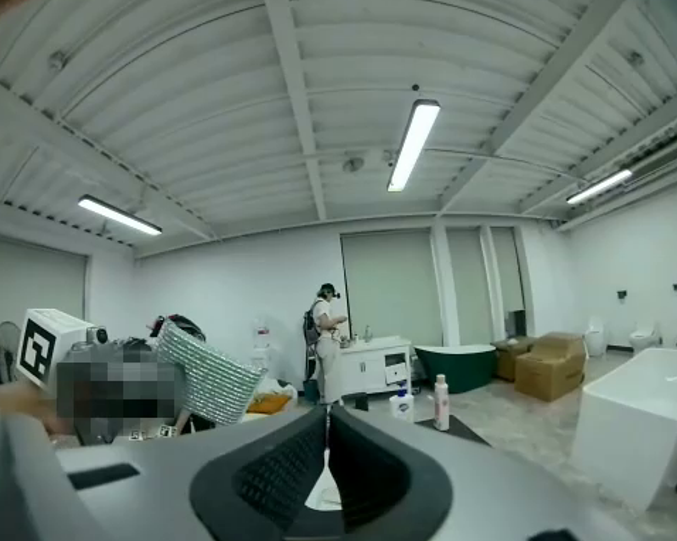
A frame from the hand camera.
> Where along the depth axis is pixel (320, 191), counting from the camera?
8.5 feet
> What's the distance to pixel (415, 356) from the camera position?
9.9 feet
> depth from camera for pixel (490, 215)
11.6 feet
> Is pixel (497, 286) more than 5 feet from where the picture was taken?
yep
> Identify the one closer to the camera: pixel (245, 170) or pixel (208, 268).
pixel (245, 170)
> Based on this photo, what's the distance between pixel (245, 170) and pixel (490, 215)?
13.3 feet
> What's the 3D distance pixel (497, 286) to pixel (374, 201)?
8.4 feet
